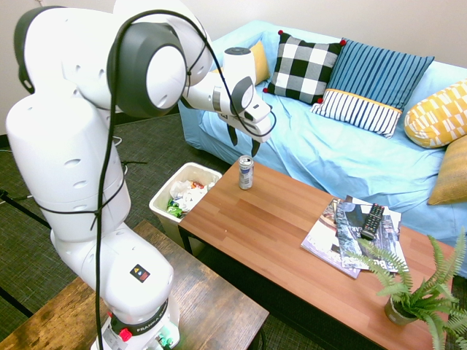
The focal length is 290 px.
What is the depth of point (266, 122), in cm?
82.1
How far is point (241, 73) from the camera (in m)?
0.71
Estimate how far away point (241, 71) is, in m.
0.71
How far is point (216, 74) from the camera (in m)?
0.72
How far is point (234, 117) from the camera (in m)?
0.89
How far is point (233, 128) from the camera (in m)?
0.95
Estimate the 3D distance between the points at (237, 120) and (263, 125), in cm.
10.5
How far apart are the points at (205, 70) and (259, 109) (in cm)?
32.6
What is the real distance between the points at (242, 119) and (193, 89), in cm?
20.5
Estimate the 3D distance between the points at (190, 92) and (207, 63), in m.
0.23
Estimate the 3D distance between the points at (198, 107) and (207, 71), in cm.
23.6
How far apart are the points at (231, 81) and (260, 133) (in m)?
0.19
